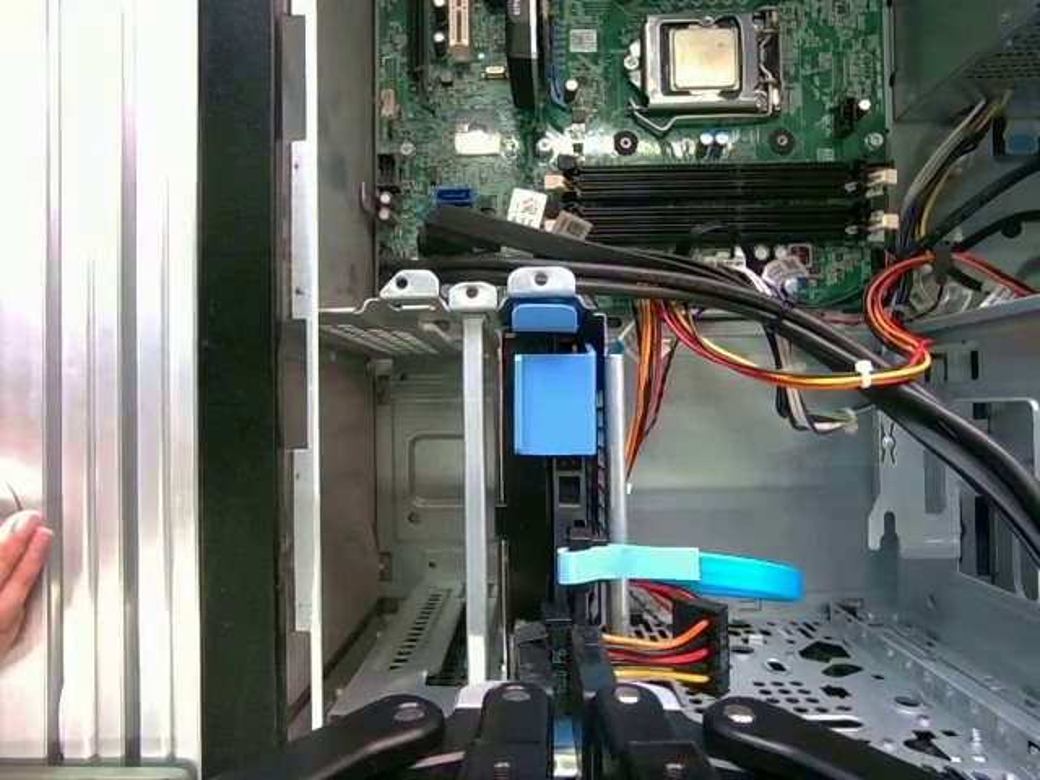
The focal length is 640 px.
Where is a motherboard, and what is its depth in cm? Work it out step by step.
Pixel: (712, 129)
Edge pixels: (379, 152), (886, 152)
Size in the image = 886 - 379 = 507 px
Actual size ~ 24.3 cm
Depth = focal length * actual size / size in the image = 640 * 24.3 / 507 = 30.7 cm
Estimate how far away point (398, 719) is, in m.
0.101
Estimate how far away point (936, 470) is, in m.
0.260
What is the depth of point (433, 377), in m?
0.320
